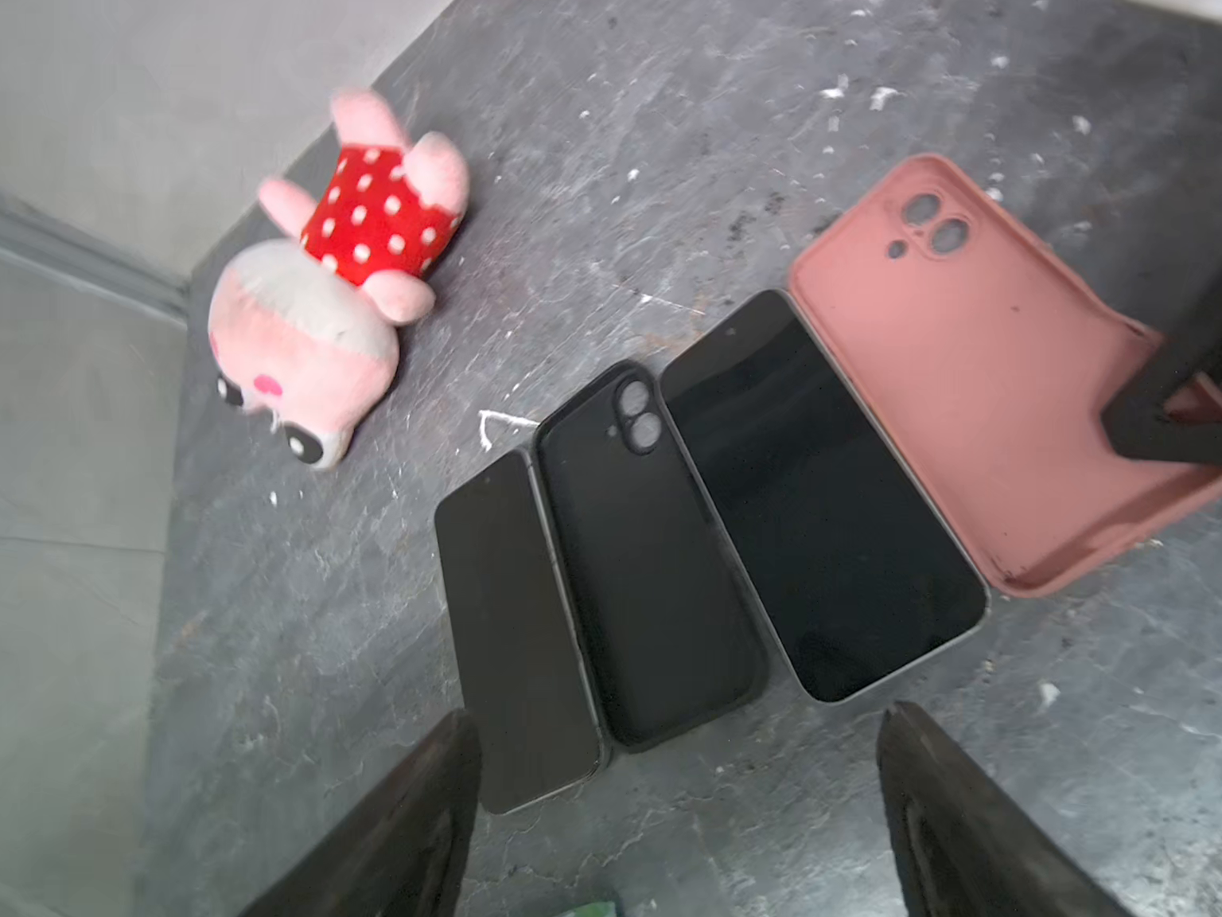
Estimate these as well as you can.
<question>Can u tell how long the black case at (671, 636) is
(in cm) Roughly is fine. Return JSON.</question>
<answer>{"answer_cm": 15}</answer>
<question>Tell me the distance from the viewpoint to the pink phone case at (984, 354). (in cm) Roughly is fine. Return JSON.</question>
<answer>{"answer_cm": 20}</answer>
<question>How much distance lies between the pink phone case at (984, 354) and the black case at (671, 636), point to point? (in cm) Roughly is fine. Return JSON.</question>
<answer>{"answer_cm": 16}</answer>
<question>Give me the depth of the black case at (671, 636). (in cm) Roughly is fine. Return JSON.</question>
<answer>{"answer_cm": 22}</answer>
